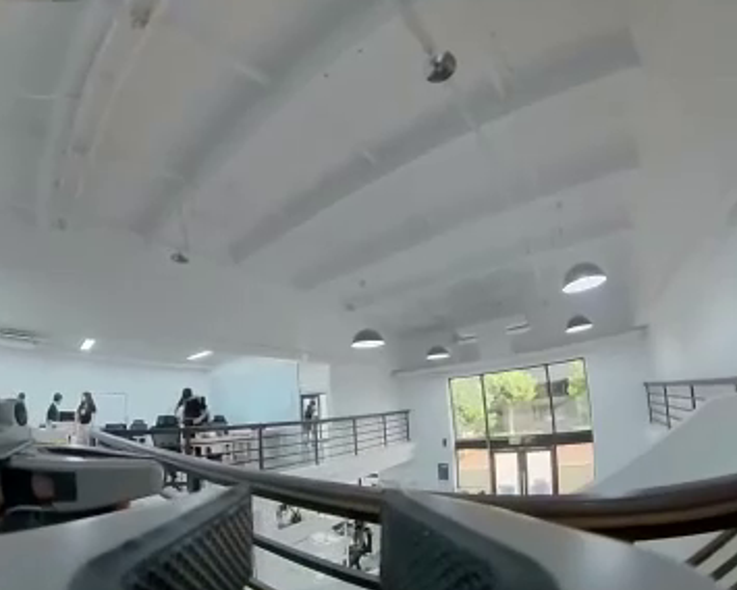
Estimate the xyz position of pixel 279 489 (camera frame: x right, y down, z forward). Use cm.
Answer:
(-23.7, 54.2, 75.0)

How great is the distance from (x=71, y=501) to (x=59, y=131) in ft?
10.406

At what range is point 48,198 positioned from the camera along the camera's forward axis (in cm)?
223.0

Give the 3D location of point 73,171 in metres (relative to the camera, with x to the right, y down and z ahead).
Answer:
(-2.658, -1.259, 2.084)

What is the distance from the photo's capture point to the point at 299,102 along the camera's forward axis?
234.0cm

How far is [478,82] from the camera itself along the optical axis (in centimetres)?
259.7

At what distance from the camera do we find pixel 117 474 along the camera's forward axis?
14.4 centimetres

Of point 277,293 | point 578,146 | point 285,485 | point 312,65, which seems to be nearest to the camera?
point 285,485

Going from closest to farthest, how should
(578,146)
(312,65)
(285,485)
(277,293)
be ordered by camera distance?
(285,485), (312,65), (578,146), (277,293)

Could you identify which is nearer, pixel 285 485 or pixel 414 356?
pixel 285 485

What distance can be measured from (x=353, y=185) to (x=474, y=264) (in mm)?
2844

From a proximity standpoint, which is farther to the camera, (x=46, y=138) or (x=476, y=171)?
(x=476, y=171)

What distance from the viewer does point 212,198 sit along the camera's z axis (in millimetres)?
3449

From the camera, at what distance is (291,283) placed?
552.9 centimetres

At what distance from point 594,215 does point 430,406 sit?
4588 millimetres

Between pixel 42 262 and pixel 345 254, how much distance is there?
4.490 metres

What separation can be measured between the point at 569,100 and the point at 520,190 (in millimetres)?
1379

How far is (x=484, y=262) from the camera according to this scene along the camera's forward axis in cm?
538.5

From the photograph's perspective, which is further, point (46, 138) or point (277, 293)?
point (277, 293)

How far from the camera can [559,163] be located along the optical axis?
353.3 cm

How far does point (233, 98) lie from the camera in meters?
2.278

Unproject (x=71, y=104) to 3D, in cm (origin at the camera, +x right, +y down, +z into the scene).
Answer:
(-212.3, -153.1, 155.9)

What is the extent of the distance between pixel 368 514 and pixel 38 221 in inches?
175.60
